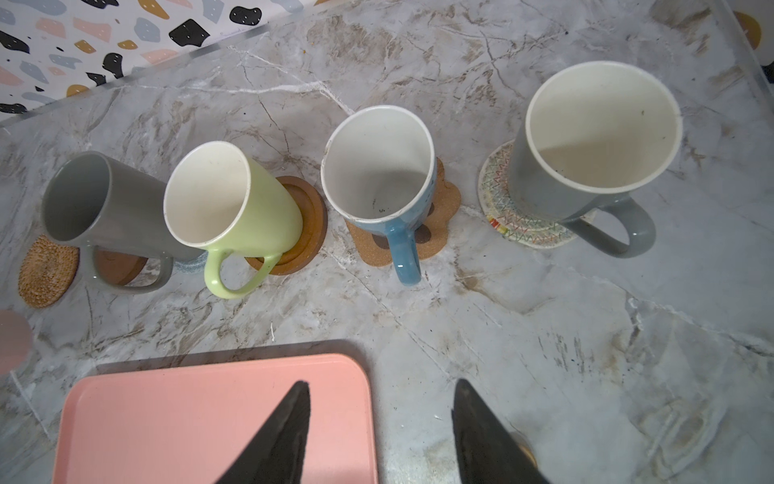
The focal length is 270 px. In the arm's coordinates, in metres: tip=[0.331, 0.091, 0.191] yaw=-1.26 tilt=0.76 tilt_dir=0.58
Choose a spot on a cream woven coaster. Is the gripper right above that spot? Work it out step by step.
Cream woven coaster: pixel (502, 201)
Spot straight below the gripper: (424, 345)
Gap right in the image ≈ 0.081 m
Gap up in the image ≈ 0.125 m
Image right, in the arm's axes = (cos(yaw), sin(yaw)) = (cos(-1.26), sin(-1.26)) = (0.306, -0.952)
Image up, in the arm's axes = (-sin(yaw), cos(yaw)) = (0.952, 0.306)
Move = gap right × image right + gap up × image up = 0.081 × (0.306, -0.952) + 0.125 × (0.952, 0.306) = (0.144, -0.039) m
Target = tip + move = (0.331, 0.091) + (0.144, -0.039) = (0.475, 0.052) m
Length of the move = √(0.144² + (-0.039)²) = 0.149 m
Lined up (within 0.02 m)? 0.149 ≥ 0.02, so no
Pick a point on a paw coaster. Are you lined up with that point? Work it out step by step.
Paw coaster: pixel (444, 218)
Spot straight below the gripper: (424, 345)
Gap right in the image ≈ 0.025 m
Gap up in the image ≈ 0.115 m
Image right, in the arm's axes = (cos(yaw), sin(yaw)) = (cos(-1.26), sin(-1.26)) = (0.306, -0.952)
Image up, in the arm's axes = (-sin(yaw), cos(yaw)) = (0.952, 0.306)
Move = gap right × image right + gap up × image up = 0.025 × (0.306, -0.952) + 0.115 × (0.952, 0.306) = (0.117, 0.011) m
Target = tip + move = (0.331, 0.091) + (0.117, 0.011) = (0.448, 0.102) m
Length of the move = √(0.117² + 0.011²) = 0.118 m
Lined up (within 0.02 m)? 0.118 ≥ 0.02, so no
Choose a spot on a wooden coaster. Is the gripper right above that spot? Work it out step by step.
Wooden coaster: pixel (309, 222)
Spot straight below the gripper: (424, 345)
Gap right in the image ≈ -0.120 m
Gap up in the image ≈ 0.119 m
Image right, in the arm's axes = (cos(yaw), sin(yaw)) = (cos(-1.26), sin(-1.26)) = (0.306, -0.952)
Image up, in the arm's axes = (-sin(yaw), cos(yaw)) = (0.952, 0.306)
Move = gap right × image right + gap up × image up = -0.120 × (0.306, -0.952) + 0.119 × (0.952, 0.306) = (0.077, 0.151) m
Target = tip + move = (0.331, 0.091) + (0.077, 0.151) = (0.408, 0.242) m
Length of the move = √(0.077² + 0.151²) = 0.169 m
Lined up (within 0.02 m)? 0.169 ≥ 0.02, so no
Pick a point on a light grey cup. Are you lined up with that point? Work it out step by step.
Light grey cup: pixel (587, 147)
Spot straight below the gripper: (424, 345)
Gap right in the image ≈ 0.140 m
Gap up in the image ≈ 0.146 m
Image right, in the arm's axes = (cos(yaw), sin(yaw)) = (cos(-1.26), sin(-1.26)) = (0.306, -0.952)
Image up, in the arm's axes = (-sin(yaw), cos(yaw)) = (0.952, 0.306)
Move = gap right × image right + gap up × image up = 0.140 × (0.306, -0.952) + 0.146 × (0.952, 0.306) = (0.182, -0.089) m
Target = tip + move = (0.331, 0.091) + (0.182, -0.089) = (0.513, 0.002) m
Length of the move = √(0.182² + (-0.089)²) = 0.203 m
Lined up (within 0.02 m)? 0.203 ≥ 0.02, so no
